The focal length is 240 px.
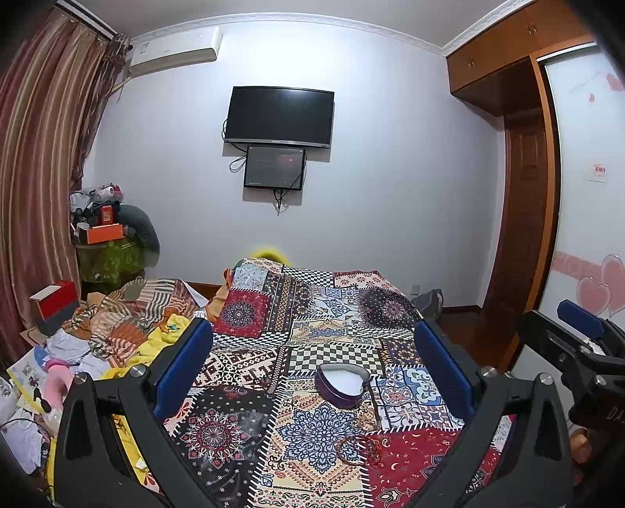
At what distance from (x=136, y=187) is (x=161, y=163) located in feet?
0.979

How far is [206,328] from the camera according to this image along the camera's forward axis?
0.333 ft

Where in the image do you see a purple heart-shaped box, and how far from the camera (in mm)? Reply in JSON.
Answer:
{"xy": [343, 385], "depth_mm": 383}

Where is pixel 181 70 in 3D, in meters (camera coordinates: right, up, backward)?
(-1.074, 1.480, -1.311)

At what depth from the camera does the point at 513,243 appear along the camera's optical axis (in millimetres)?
1587

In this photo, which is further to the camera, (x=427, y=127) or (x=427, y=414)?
(x=427, y=127)

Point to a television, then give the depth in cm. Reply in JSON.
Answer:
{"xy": [279, 117], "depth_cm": 144.3}

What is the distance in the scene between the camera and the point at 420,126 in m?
1.594

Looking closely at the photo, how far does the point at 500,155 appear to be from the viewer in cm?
167.6

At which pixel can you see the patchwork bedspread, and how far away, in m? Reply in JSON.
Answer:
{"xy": [250, 391], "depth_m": 0.363}

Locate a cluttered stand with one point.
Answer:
(106, 249)

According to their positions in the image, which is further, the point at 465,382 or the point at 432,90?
the point at 432,90

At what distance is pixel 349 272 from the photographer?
1141mm

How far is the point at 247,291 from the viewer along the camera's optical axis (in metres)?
0.850

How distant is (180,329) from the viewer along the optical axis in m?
0.648

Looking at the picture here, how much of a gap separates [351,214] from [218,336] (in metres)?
1.311

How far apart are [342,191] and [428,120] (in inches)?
38.43

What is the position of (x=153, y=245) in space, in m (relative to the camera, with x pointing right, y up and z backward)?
(-1.227, 0.046, -1.551)

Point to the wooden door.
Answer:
(520, 234)

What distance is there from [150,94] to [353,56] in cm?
170.0

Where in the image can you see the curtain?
[35, 175]

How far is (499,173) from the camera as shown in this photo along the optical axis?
172.0 centimetres

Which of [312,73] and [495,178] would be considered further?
[495,178]
